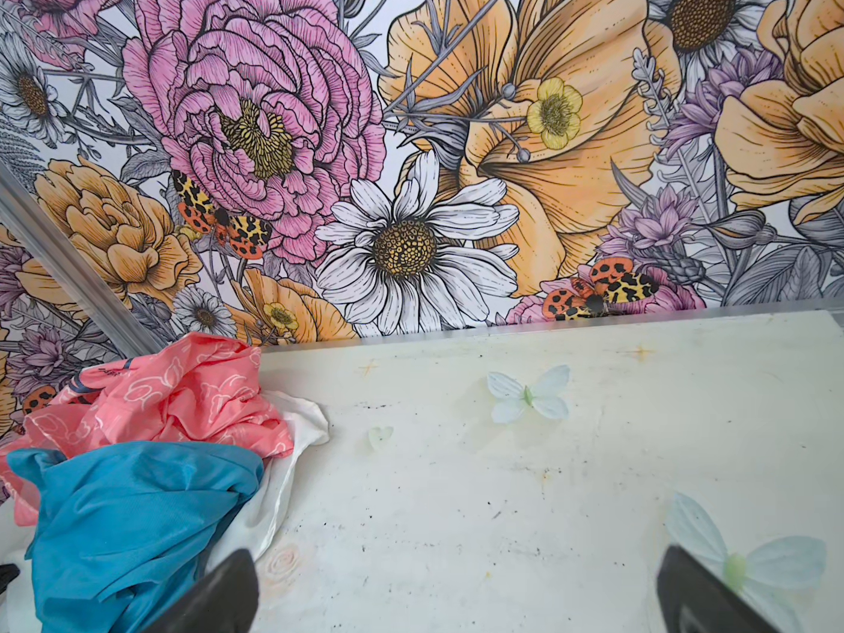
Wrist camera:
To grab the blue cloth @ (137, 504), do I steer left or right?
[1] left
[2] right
1
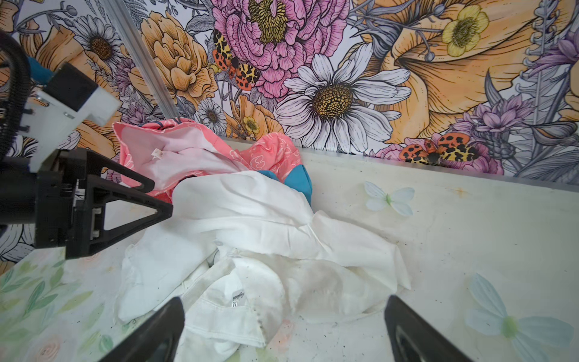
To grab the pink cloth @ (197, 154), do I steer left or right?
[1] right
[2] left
2
